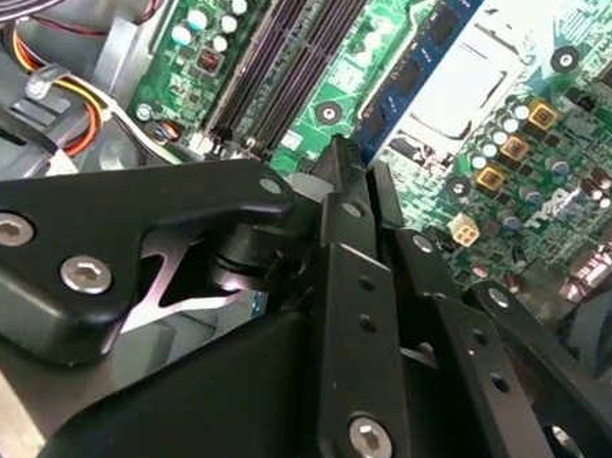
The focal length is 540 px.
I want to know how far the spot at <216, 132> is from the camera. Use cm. The range from the camera to the spot at <216, 132> is 24.5 cm.
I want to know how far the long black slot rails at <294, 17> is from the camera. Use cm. The range from the camera to the long black slot rails at <294, 17> is 22.1 cm.
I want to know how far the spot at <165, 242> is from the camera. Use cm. The range from the camera to the spot at <165, 242> is 9.2 cm.
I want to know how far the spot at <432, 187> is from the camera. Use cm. The range from the camera to the spot at <432, 187> is 26.8 cm.
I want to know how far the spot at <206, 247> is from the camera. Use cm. The range from the camera to the spot at <206, 247> is 10.9 cm.
